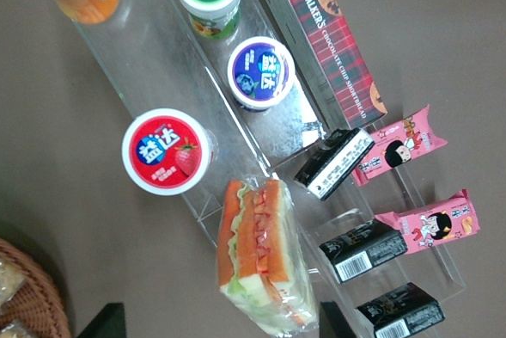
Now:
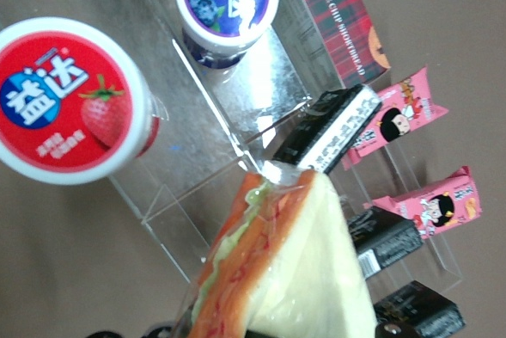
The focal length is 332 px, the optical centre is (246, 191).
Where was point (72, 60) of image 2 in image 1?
[172, 130]
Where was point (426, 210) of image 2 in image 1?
[425, 225]
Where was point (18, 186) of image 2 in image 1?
[106, 190]
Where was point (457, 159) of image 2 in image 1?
[462, 183]
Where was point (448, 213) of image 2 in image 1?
[445, 229]
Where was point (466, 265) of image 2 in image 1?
[473, 278]
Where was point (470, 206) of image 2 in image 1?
[466, 224]
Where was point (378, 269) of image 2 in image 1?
[370, 267]
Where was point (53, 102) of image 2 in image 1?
[161, 151]
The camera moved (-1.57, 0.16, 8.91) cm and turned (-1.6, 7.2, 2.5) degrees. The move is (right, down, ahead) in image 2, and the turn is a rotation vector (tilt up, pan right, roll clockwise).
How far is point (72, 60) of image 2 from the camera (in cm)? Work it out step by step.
Same point in image 1: (172, 130)
Lens distortion: small
Without the rotation = (172, 130) rotated by (1.6, -7.2, -2.5) degrees = (123, 122)
Parallax in y = 122 - 60 = 62 px
Pixels from centre = 122 - 191 = -69 px
Depth = (focal length * move down - pixels from centre * move ahead) / parallax = (332 * 0.16 - (-69) * 8.91) / 62 = (53.12 - (-614.79)) / 62 = 667.91 / 62 = 10.8 cm
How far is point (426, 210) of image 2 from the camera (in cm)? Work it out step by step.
Same point in image 1: (425, 225)
Lens distortion: small
Without the rotation = (425, 225) rotated by (1.6, -7.2, -2.5) degrees = (375, 207)
Parallax in x = 375 - 426 = -51 px
Pixels from centre = 375 - 246 = 129 px
Depth = (focal length * move right - pixels from centre * move ahead) / parallax = (332 * (-1.57) - 129 * 8.91) / (-51) = (-521.24 - 1149.39) / (-51) = -1670.63 / (-51) = 32.8 cm
